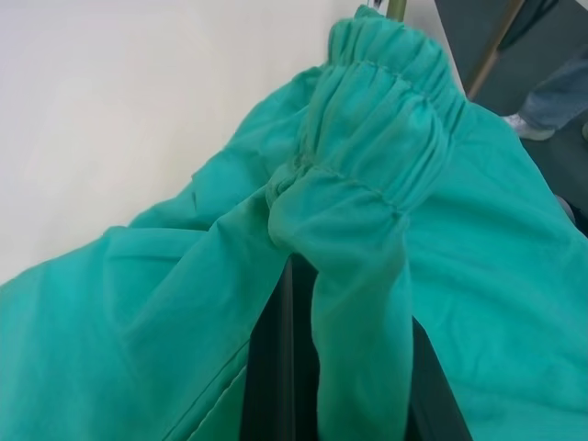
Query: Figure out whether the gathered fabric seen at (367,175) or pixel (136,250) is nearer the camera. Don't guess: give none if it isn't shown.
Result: the gathered fabric seen at (367,175)
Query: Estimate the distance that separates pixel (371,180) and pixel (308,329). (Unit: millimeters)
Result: ~30 mm
